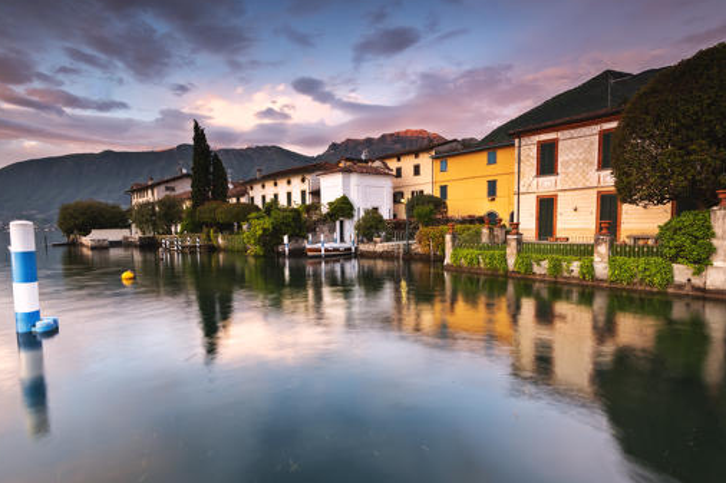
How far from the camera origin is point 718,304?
495 inches

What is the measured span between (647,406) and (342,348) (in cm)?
578

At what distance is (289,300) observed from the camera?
16.0 metres

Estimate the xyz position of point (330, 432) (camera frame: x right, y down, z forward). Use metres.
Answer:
(-0.42, 2.52, 5.31)

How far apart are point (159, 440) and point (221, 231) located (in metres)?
50.7

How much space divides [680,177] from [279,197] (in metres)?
46.3

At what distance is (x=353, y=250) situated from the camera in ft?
123

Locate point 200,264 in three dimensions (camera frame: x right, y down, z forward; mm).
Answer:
(-13255, 1923, 34171)

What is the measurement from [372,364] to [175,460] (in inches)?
154

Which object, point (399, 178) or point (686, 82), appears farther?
point (399, 178)

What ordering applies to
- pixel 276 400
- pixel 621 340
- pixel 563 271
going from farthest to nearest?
pixel 563 271
pixel 621 340
pixel 276 400

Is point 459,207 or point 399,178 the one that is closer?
point 459,207

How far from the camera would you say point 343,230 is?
138 ft

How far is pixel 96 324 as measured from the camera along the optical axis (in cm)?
1230

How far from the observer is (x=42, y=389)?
7307mm

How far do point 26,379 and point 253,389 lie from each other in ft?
14.6

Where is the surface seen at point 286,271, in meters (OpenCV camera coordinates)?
(-5.03, 2.02, 27.25)

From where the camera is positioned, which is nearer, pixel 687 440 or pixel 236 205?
pixel 687 440

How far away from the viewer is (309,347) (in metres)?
9.31

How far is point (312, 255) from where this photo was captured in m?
37.5

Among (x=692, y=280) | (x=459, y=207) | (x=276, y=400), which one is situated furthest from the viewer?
(x=459, y=207)

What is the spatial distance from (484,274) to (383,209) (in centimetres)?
2262

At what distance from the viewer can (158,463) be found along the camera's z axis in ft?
15.7
